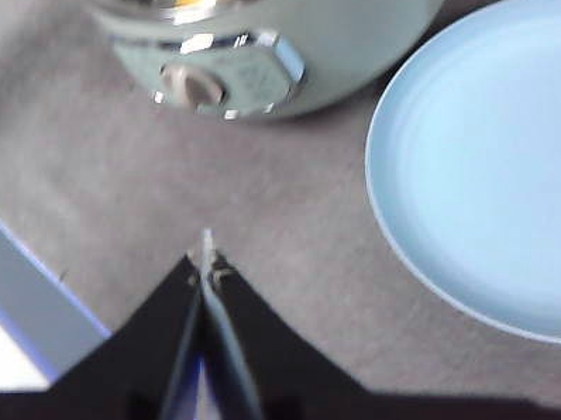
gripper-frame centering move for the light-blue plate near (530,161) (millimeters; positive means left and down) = [-182, 64]
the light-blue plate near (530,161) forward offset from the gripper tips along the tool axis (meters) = 0.211
